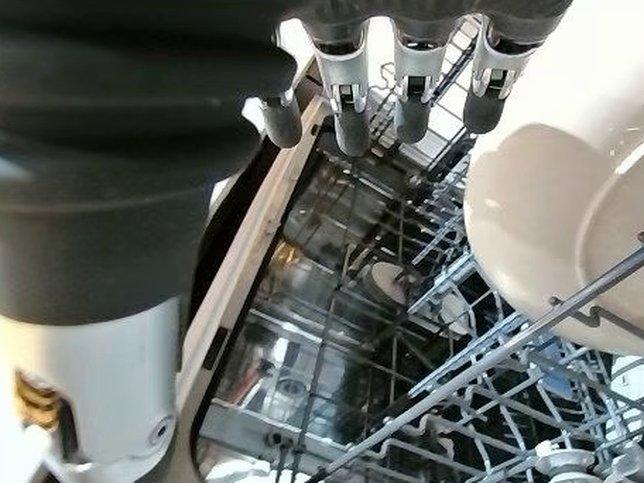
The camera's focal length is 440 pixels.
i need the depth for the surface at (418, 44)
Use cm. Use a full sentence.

From the viewpoint of this photo, the surface at (418, 44) is 14.2 centimetres away.

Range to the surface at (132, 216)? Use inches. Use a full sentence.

From the lens, the surface at (132, 216) is about 2.3 inches away.

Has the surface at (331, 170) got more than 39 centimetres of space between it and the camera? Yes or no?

yes

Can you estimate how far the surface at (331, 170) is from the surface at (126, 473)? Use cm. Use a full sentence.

The segment joining the surface at (126, 473) and the surface at (331, 170) has a length of 53.6 centimetres.

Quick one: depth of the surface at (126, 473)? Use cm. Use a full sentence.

In camera coordinates, the surface at (126, 473) has a depth of 8.2 centimetres.

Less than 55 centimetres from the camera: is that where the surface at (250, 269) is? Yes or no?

yes

